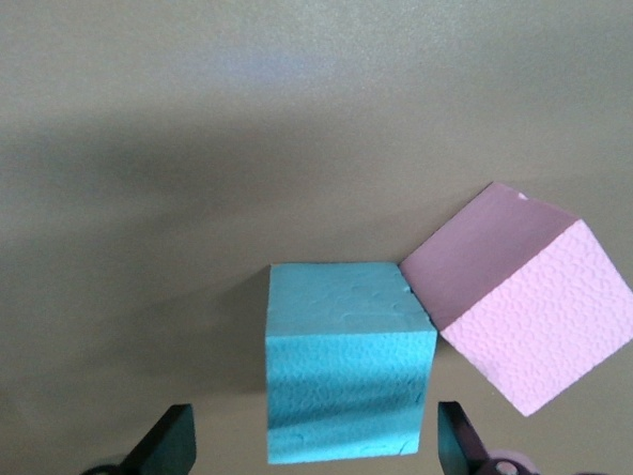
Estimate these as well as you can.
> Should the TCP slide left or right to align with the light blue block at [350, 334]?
right
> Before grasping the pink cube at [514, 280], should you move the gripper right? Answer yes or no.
Yes
